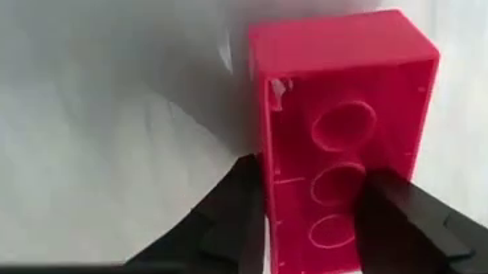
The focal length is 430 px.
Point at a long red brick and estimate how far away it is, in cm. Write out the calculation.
Position in the image: (345, 134)
Edge pixels: (262, 154), (419, 138)
Span in the image = √((419 - 262)² + (154 - 138)²) = 158 px
Actual span ≈ 3.2 cm
Depth = focal length · actual span / span in the image = 430 · 3.2 / 158 = 8.7 cm
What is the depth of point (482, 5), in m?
0.101
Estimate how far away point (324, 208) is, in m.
0.093
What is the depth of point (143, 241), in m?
0.122
